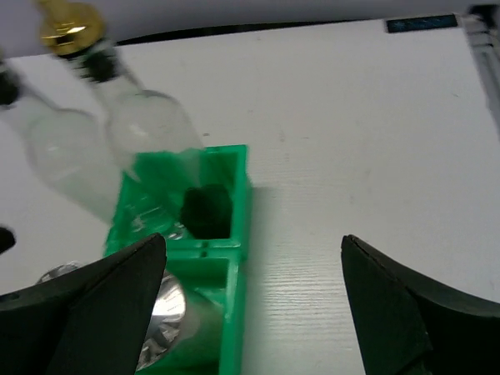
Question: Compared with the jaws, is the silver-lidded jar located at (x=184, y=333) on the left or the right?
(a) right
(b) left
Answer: b

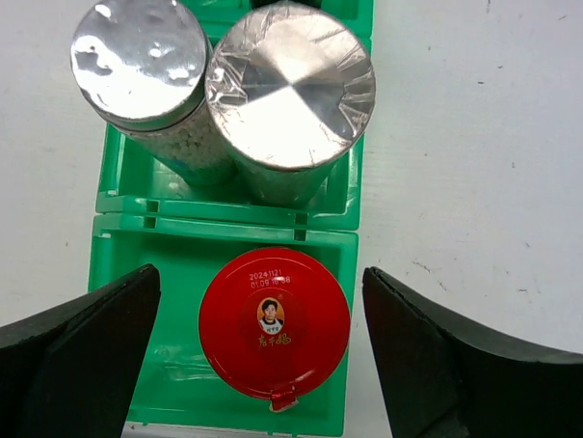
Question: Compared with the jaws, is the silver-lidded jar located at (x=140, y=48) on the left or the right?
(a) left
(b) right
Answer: a

